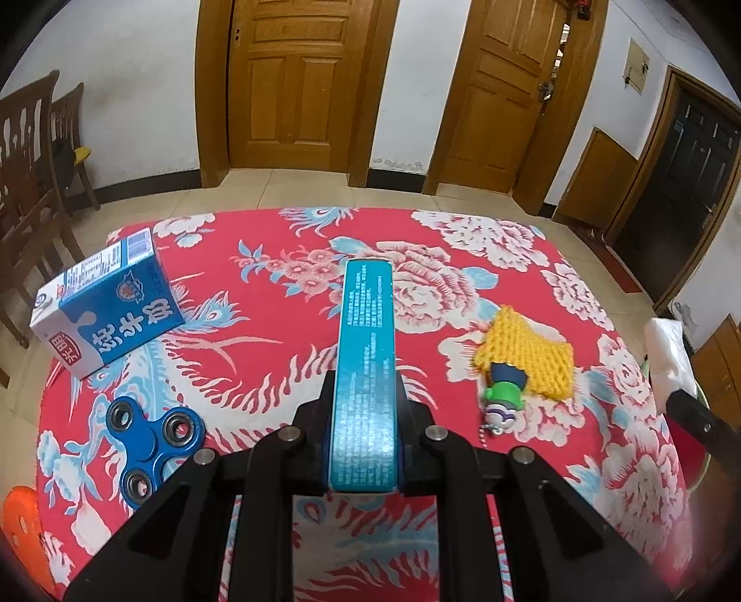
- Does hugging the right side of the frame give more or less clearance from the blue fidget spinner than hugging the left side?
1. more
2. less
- 1.
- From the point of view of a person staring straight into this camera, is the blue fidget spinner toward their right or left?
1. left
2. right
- 2.
